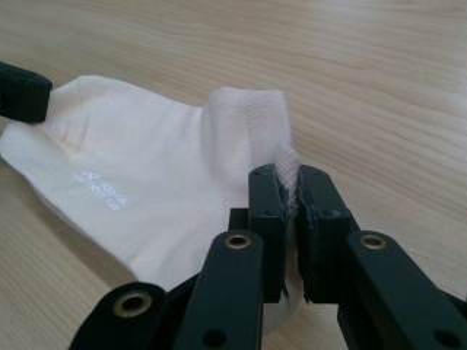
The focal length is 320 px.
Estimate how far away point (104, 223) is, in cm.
12.9
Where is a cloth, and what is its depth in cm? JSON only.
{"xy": [134, 161], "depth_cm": 16.3}
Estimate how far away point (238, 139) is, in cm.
12.0
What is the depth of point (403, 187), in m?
0.16
